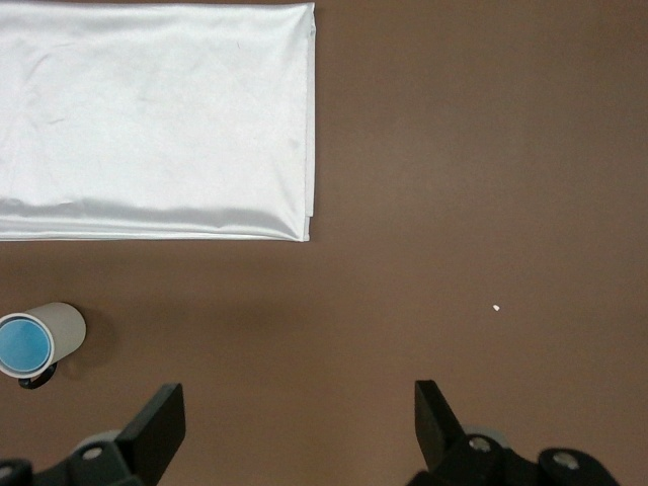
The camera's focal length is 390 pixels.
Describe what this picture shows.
A folded white cloth and a white mug with a blue inside rest on a brown surface, with black gripper fingers at the bottom edge.
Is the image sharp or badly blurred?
Reasonably sharp
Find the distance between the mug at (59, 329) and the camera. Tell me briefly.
The distance between the lens and the mug at (59, 329) is 565mm.
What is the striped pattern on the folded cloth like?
The cloth is plain white, not striped.
